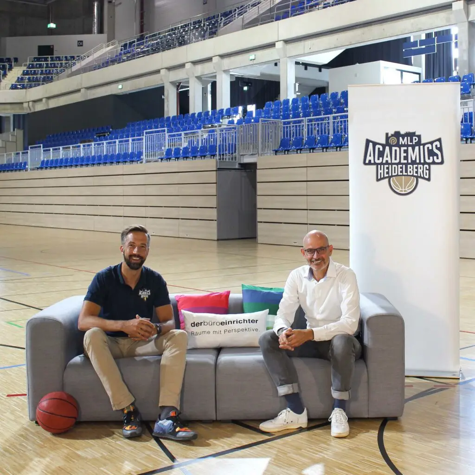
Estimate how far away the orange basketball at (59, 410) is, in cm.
348.0
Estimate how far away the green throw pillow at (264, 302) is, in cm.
430.9
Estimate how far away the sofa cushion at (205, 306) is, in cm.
428.9
